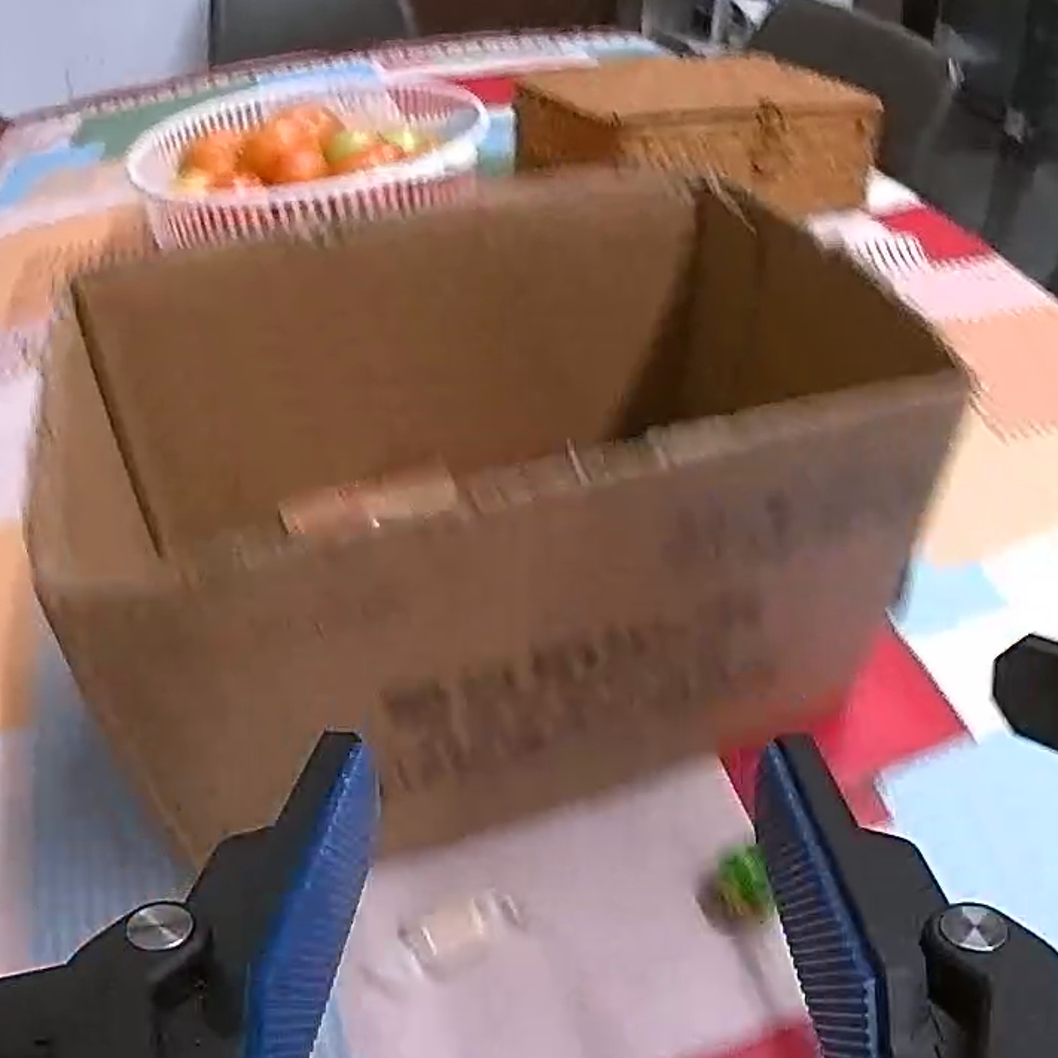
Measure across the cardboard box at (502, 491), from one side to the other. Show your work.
Actual span ≈ 19.5 cm
Edges: (442, 209), (569, 798)
Span in pixels = √((569 - 442)² + (798 - 209)²) = 603 px
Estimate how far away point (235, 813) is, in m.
0.223
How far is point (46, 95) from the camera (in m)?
1.578
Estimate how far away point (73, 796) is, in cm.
28.6
